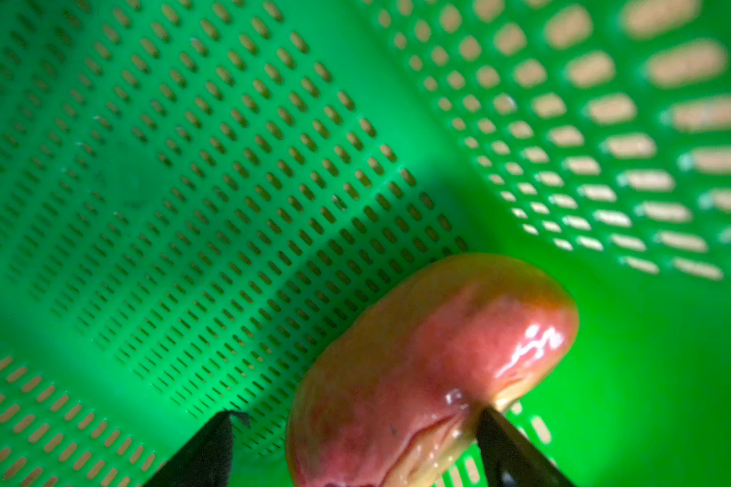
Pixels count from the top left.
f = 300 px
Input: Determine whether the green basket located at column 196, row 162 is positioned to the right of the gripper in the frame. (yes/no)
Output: no
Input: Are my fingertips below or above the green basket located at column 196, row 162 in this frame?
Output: below
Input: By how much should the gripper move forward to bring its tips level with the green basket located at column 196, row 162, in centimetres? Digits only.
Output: 5.5
